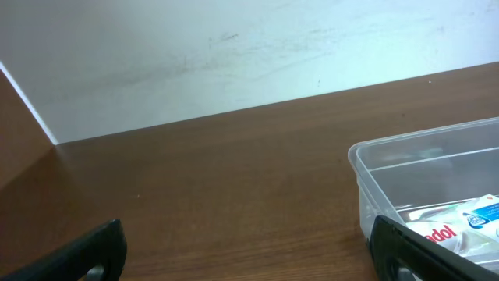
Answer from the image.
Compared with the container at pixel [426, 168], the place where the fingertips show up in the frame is lower.
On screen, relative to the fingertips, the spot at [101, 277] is lower.
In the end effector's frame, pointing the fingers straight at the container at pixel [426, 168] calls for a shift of 20.2cm to the right and 8.3cm down.
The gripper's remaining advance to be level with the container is 17.4cm.
